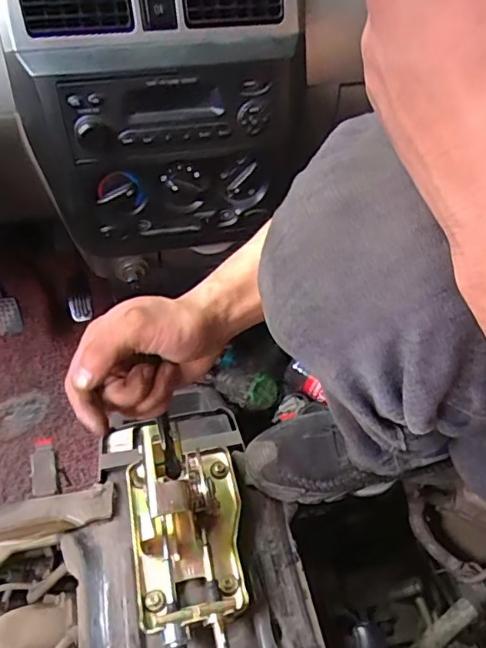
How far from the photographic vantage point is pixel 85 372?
365 millimetres

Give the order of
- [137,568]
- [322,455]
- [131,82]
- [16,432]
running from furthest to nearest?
[16,432] → [322,455] → [137,568] → [131,82]

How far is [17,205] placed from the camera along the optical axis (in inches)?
24.80

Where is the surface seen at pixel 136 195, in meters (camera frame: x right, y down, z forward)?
(-0.103, -0.122, 0.527)

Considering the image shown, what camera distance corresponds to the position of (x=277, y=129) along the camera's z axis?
20.96 inches

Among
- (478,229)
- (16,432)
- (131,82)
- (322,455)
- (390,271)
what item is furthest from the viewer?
(16,432)

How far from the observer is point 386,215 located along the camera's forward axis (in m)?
0.211

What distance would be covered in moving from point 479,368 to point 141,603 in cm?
41.0

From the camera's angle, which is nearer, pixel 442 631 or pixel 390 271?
pixel 390 271

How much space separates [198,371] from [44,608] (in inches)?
14.29

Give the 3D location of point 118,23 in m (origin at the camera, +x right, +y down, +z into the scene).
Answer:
(-0.105, -0.250, 0.473)

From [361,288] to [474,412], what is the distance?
0.302ft

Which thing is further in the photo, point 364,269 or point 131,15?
point 131,15

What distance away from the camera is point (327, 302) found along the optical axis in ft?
0.749

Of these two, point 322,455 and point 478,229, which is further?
point 322,455

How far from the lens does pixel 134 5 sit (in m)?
0.470

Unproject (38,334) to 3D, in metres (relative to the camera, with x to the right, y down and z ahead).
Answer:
(-0.380, 0.023, 0.987)

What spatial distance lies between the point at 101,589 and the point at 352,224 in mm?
476

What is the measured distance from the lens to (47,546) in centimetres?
55.8

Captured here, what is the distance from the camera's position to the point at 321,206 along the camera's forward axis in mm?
225

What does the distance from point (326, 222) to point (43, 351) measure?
863 millimetres

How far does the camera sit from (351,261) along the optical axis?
0.217 meters

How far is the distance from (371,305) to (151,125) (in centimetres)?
34.8
